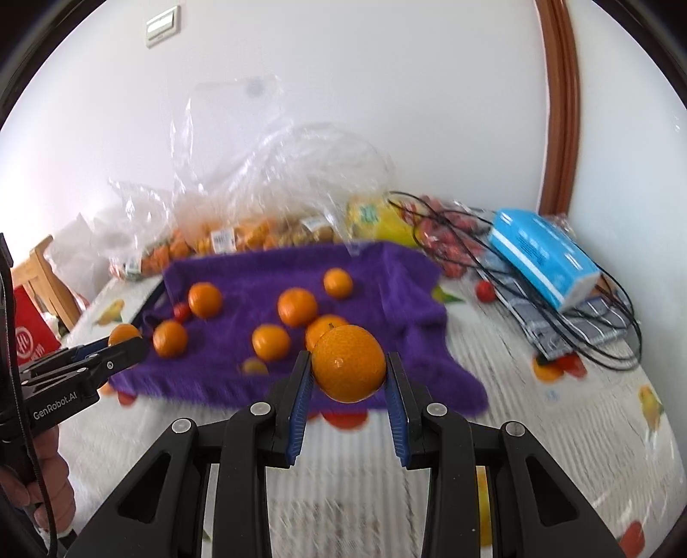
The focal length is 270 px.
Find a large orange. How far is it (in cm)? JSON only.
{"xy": [349, 365], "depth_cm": 10.1}
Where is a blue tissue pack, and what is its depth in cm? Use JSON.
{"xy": [552, 262], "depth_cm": 24.2}
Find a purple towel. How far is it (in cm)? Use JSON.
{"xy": [392, 303], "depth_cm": 27.1}
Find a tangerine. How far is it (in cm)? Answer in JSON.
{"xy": [270, 340], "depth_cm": 22.8}
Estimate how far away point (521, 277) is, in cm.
29.3
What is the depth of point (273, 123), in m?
0.334
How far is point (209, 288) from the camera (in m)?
0.281
